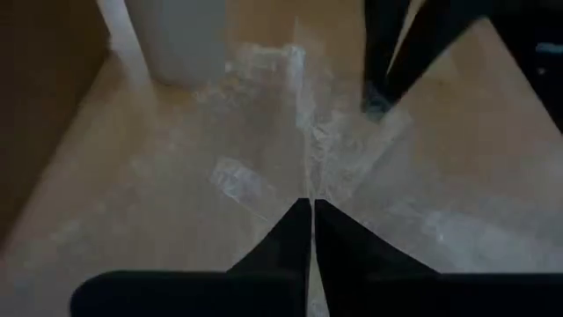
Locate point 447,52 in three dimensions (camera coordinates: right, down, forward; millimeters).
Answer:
(188, -125, 325)

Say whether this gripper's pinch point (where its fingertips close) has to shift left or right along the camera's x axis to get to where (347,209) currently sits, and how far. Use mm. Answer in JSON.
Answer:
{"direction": "right", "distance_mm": 32}

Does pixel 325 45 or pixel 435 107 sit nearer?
pixel 435 107

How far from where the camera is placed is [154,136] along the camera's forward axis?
0.213 metres

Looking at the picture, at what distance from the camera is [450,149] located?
0.233 metres

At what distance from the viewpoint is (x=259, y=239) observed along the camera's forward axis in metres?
0.173

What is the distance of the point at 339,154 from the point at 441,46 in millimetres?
101

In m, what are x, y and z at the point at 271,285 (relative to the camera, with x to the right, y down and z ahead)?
(-0.001, 0.015, 0.034)

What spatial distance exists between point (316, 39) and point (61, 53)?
23.3cm

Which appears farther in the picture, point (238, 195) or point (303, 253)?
point (238, 195)

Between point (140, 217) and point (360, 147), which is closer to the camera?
point (140, 217)

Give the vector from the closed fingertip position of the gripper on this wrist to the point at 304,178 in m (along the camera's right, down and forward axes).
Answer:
(0.005, -0.007, 0.093)

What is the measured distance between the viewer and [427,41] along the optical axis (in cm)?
13.9

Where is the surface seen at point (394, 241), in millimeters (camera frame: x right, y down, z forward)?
(70, 51, 180)

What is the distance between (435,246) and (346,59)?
0.658ft

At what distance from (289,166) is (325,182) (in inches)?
1.11

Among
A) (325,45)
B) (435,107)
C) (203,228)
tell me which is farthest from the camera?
(325,45)

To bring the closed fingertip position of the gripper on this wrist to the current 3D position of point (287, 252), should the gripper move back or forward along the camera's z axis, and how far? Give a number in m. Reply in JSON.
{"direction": "back", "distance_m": 0.045}

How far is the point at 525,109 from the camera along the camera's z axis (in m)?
0.273

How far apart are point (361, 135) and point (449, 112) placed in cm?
9.6

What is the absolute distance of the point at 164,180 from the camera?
19.1 centimetres

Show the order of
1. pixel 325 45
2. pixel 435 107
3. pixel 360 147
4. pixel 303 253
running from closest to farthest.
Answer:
1. pixel 303 253
2. pixel 360 147
3. pixel 435 107
4. pixel 325 45

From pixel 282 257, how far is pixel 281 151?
156mm

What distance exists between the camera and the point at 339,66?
0.944ft

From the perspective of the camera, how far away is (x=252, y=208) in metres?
0.185

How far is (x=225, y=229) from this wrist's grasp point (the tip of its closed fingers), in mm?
83

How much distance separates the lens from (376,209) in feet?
0.632
